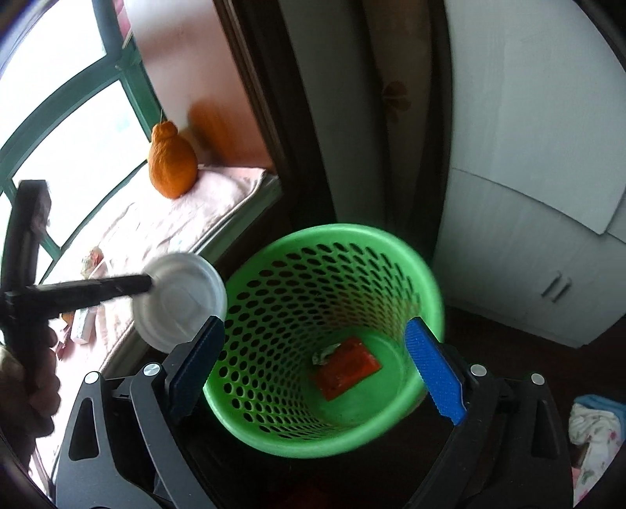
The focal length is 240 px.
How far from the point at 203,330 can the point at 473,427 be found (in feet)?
0.35

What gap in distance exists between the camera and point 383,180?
0.65 meters

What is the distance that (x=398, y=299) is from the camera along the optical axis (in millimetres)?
296

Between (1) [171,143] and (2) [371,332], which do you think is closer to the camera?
(1) [171,143]

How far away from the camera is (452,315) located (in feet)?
2.23

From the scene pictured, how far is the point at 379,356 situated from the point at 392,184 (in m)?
0.46

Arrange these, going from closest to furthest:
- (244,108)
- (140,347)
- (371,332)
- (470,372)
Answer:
(470,372), (140,347), (244,108), (371,332)

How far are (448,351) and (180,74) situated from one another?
472 mm

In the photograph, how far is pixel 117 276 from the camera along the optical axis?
162 mm

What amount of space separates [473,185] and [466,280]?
1.017 ft

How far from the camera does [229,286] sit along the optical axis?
0.31m

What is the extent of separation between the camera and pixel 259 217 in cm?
34.1

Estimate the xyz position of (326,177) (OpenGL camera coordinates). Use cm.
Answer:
(2.0, 13.3, -41.3)

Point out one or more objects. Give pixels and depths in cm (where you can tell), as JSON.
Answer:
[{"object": "lid", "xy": [180, 300], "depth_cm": 20.0}, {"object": "red wrapper", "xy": [346, 368], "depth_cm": 40.2}, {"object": "white cabinet", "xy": [527, 176]}, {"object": "small crumpled scrap", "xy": [324, 354], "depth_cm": 43.3}]

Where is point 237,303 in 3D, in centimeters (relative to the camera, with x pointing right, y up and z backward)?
(-10.7, -7.0, -31.9)

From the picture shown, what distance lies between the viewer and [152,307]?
18.8 cm

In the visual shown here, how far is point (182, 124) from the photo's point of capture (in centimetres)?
38.4

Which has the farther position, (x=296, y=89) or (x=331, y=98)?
(x=331, y=98)
